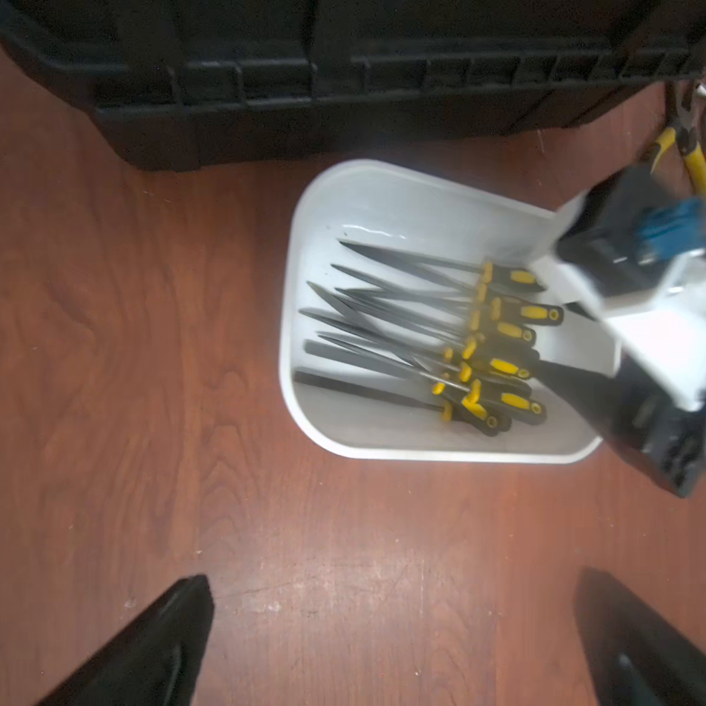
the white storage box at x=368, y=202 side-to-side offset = left: 2.0 cm
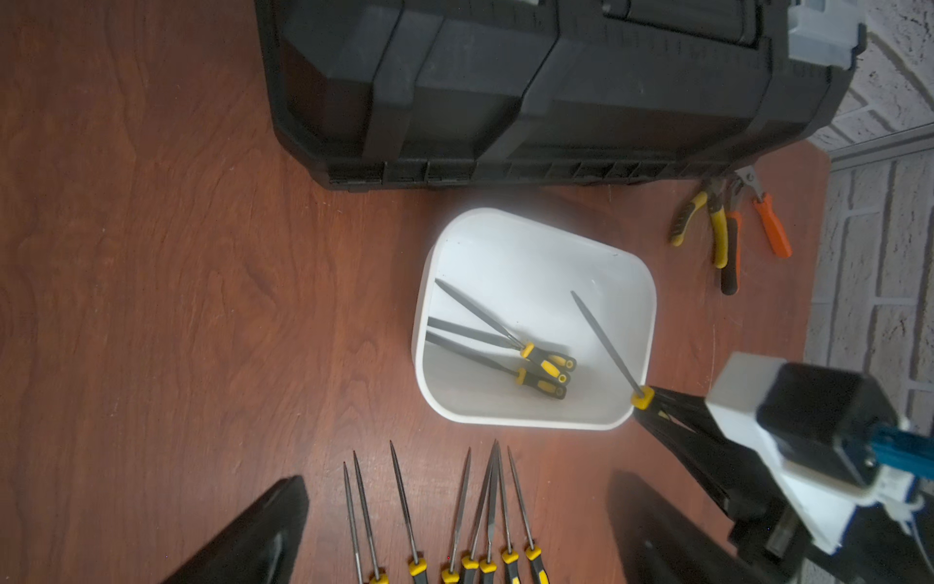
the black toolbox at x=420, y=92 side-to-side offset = left: 1.7 cm
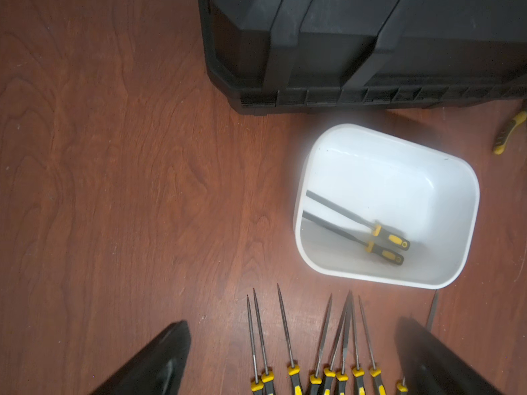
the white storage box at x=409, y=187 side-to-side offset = right: 17.9 cm
